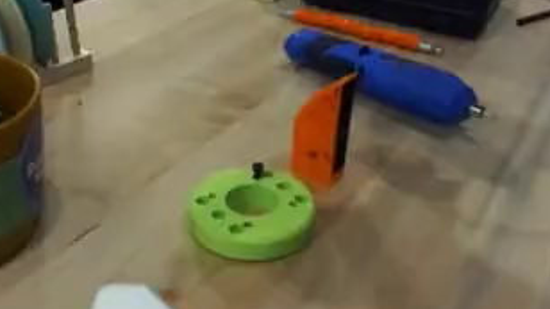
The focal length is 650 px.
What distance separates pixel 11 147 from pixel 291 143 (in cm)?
24.3

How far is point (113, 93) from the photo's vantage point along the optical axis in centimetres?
61.3

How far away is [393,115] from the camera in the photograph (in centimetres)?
61.1

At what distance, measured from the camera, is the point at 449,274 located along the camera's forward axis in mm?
428

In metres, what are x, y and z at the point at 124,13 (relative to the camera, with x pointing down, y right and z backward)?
(-0.168, -0.181, -0.792)

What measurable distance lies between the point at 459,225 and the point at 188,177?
20.7 centimetres

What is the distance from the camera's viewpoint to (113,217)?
0.458 m

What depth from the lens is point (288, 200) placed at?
1.483 feet

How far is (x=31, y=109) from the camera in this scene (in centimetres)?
39.0

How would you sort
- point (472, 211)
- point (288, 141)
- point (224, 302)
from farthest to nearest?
point (288, 141)
point (472, 211)
point (224, 302)

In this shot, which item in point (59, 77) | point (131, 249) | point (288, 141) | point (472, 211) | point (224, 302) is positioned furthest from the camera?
point (59, 77)

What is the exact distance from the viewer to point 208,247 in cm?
42.9

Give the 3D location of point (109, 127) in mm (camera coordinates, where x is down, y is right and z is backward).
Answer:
(-23, -142, -562)

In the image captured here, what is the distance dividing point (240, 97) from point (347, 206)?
0.619 ft

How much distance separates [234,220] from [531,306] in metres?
0.197

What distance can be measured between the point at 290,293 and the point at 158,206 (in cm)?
12.7

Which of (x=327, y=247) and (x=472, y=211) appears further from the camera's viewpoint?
(x=472, y=211)

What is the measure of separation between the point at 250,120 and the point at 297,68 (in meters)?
0.126

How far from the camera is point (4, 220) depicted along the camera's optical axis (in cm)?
40.1

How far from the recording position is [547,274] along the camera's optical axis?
434 millimetres

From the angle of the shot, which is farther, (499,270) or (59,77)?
(59,77)

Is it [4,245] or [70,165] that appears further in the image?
[70,165]

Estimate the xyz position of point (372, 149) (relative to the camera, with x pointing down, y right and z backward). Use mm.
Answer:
(-4, 83, -559)
